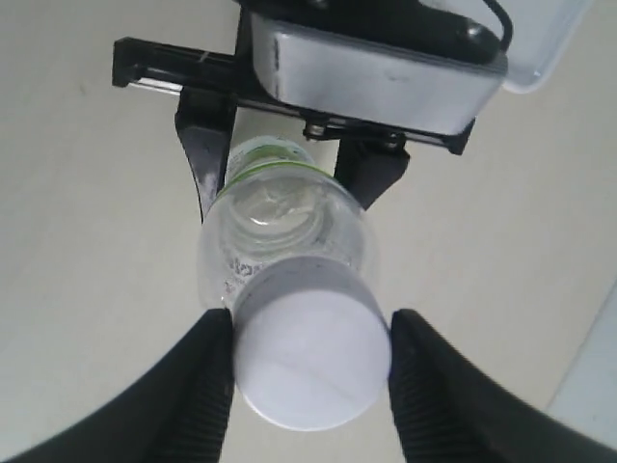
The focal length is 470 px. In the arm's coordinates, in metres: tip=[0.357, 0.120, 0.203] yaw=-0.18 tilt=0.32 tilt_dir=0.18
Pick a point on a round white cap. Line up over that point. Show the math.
Round white cap: pixel (311, 354)
Spot straight below the gripper: (207, 182)
Offset right in the picture ≈ -0.007 m (measured parallel to the ground, though from here the point appears right of the landing spot)
Offset up in the picture ≈ 0.009 m (measured parallel to the ground, though from here the point appears below the landing spot)
Picture right, in the arm's axes = (cos(yaw), sin(yaw)) = (cos(-0.18), sin(-0.18)) = (0.984, -0.179)
Picture up, in the arm's axes = (-sin(yaw), cos(yaw)) = (0.179, 0.984)
Move = offset right × picture right + offset up × picture up = -0.007 × (0.984, -0.179) + 0.009 × (0.179, 0.984) = (-0.005, 0.010) m
New position = tip + move = (0.357, 0.120) + (-0.005, 0.010) = (0.352, 0.130) m
Distance to move = √((-0.005)² + 0.010²) = 0.011 m
Already lined up (within 0.02 m)? 0.011 < 0.02, so yes
